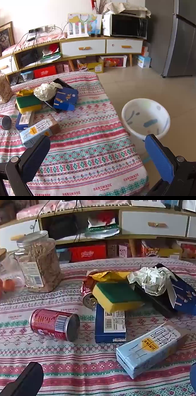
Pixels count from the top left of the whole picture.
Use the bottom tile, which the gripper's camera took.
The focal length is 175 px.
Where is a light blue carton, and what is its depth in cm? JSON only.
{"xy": [147, 351], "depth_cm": 27.4}
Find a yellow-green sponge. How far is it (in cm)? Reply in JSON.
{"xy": [118, 296], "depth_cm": 34.9}
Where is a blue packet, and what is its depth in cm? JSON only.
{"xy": [186, 298], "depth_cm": 34.9}
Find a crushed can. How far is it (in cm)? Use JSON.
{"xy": [89, 295], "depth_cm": 38.5}
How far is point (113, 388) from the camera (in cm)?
26.7
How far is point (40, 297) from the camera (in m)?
0.444
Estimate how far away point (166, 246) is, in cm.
129.7
